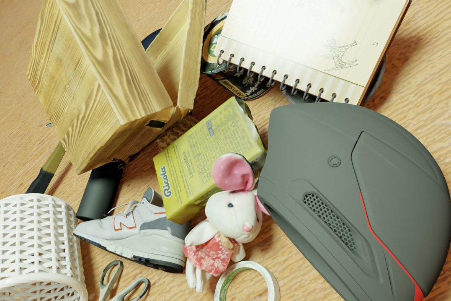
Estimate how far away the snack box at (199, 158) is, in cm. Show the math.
Opposite edges: (161, 199), (256, 128)
Actual span: about 17.7 cm
Span in the image = sqrt((256 - 161)^2 + (199 - 128)^2) = 119 px
Focal length: about 380 px
Depth = focal length * actual span / span in the image = 380 * 17.7 / 119 = 56.5 cm
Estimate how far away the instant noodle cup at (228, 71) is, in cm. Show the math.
Opposite edges: (205, 26), (251, 100)
Actual span: about 15.3 cm
Span in the image = sqrt((251 - 205)^2 + (100 - 26)^2) = 87 px
Depth = focal length * actual span / span in the image = 380 * 15.3 / 87 = 66.8 cm
